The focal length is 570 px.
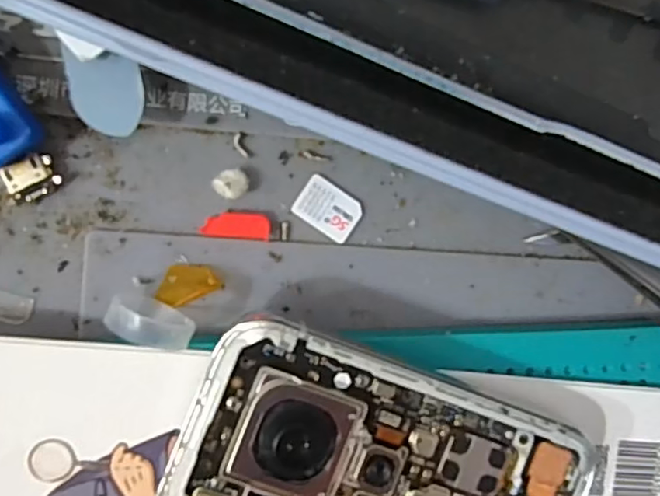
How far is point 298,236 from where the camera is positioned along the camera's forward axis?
0.367 feet

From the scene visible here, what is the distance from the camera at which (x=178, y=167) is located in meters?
0.107

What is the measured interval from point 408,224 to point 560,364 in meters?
0.042

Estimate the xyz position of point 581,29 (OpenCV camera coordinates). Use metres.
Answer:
(0.039, -0.034, 0.087)

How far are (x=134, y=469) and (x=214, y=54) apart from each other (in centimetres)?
7.4

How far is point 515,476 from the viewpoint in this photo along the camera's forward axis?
109 mm

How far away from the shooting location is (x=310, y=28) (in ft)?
0.270

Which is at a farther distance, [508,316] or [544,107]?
[508,316]

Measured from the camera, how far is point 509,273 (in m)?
0.119

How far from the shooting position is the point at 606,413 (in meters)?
0.117

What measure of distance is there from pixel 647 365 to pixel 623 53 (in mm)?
66

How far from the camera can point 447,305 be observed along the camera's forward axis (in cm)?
11.7

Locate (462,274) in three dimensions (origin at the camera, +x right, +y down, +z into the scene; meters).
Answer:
(0.027, 0.005, 0.117)

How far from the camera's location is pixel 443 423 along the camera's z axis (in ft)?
0.346

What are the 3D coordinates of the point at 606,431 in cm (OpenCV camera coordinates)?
(5.5, 3.6, 11.7)

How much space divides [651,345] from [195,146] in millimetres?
100

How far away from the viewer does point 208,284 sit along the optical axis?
4.29 inches

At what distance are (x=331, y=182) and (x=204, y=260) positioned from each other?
2.9 cm

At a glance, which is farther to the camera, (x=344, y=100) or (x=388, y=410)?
(x=388, y=410)

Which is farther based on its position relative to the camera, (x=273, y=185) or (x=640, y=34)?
(x=273, y=185)
